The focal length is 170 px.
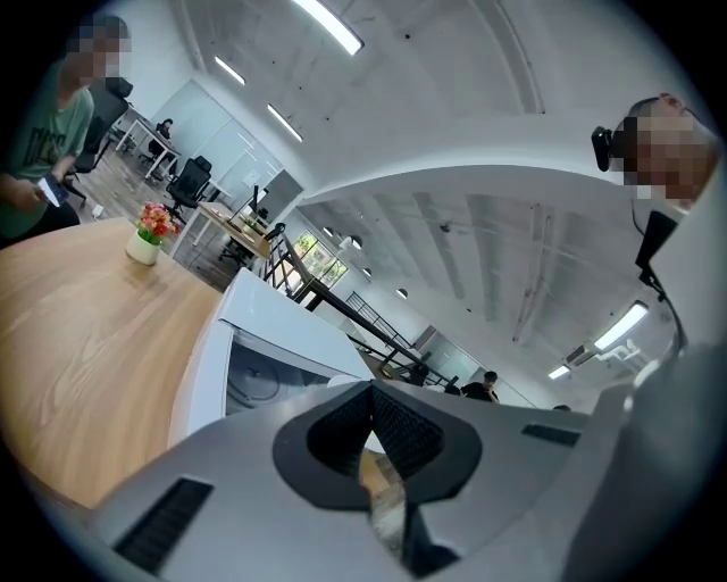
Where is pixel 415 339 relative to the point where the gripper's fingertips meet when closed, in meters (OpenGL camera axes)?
(1.705, -1.533, -5.793)

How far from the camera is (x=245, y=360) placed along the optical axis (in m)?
0.41

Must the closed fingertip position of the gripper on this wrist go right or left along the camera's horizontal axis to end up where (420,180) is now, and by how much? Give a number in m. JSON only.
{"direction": "right", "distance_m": 0.406}

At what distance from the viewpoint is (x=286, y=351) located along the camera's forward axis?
0.28m

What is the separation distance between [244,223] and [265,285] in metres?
2.18

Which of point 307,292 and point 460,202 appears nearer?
point 307,292

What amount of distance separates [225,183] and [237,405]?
511.0cm

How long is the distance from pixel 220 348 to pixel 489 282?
4.41 meters

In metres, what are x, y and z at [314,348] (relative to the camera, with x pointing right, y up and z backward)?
(-0.117, -0.119, -0.362)

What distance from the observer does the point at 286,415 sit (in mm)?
64

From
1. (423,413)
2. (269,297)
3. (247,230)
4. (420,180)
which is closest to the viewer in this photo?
(423,413)

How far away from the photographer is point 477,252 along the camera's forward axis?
3046mm

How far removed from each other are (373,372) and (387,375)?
296 millimetres

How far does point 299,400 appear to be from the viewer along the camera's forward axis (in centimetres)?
7.8

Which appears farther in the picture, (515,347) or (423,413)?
(515,347)

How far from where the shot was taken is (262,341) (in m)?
0.25

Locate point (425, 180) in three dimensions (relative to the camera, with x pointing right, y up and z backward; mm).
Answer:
(437, 861, -1113)

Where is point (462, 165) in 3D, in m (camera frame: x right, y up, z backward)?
(0.566, 0.766, -0.796)

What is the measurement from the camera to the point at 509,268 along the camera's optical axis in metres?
2.66

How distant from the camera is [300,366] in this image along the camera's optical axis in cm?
30.9

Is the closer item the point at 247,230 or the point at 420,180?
the point at 420,180

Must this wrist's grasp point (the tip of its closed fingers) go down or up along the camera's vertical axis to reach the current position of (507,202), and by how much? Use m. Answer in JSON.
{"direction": "up", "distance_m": 1.337}

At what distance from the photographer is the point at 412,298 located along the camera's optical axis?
604.2 cm

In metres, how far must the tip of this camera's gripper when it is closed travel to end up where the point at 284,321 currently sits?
0.31

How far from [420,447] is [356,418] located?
3.9 cm

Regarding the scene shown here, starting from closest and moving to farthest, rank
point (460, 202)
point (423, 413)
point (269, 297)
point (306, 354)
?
point (423, 413), point (306, 354), point (269, 297), point (460, 202)

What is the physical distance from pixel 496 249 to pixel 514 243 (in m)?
0.39
